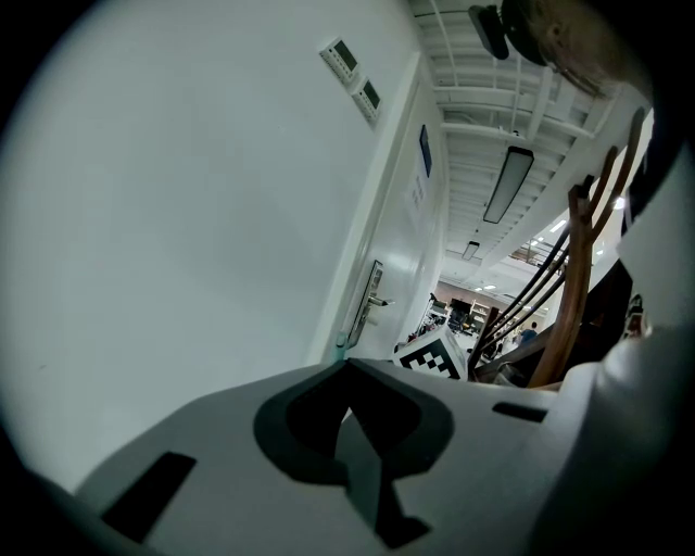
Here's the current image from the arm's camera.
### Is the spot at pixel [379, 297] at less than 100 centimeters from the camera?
yes

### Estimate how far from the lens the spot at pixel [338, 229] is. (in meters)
0.335 meters

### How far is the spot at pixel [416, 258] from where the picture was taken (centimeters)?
103.2 centimeters

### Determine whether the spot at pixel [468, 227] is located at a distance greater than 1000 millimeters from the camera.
yes

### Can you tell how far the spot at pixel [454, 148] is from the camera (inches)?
41.5 inches

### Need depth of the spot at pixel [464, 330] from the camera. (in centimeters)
436.7 centimeters

